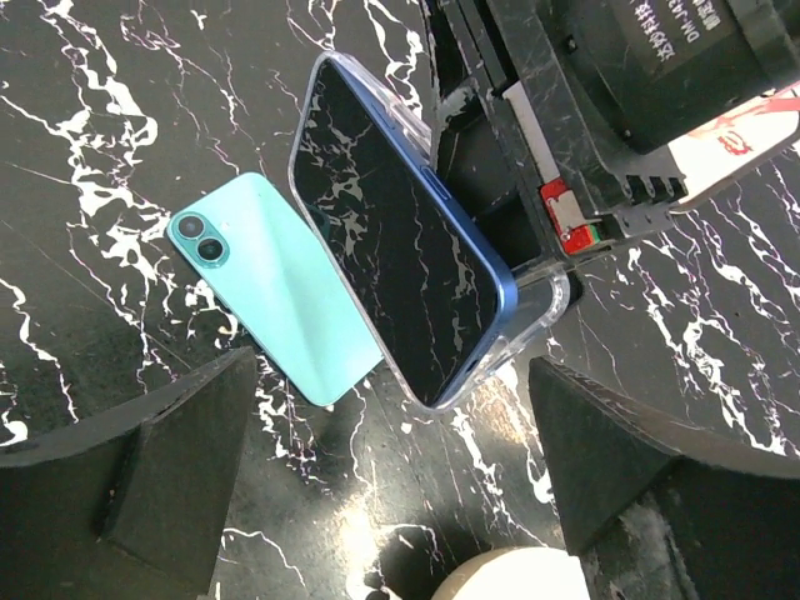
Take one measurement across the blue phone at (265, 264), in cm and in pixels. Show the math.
Physical size: about 14.6 cm
Edges: (208, 195), (360, 379)
Apparent size = sqrt((360 - 208)^2 + (379 - 195)^2) = 239 px
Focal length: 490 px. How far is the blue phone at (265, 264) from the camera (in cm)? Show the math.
Depth = focal length * physical size / apparent size = 490 * 14.6 / 239 = 29.9 cm
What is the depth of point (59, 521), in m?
0.062
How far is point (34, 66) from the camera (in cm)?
29.5
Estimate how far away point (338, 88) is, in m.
0.196
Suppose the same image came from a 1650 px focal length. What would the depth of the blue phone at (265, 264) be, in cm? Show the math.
Depth = focal length * physical size / apparent size = 1650 * 14.6 / 239 = 100.8 cm
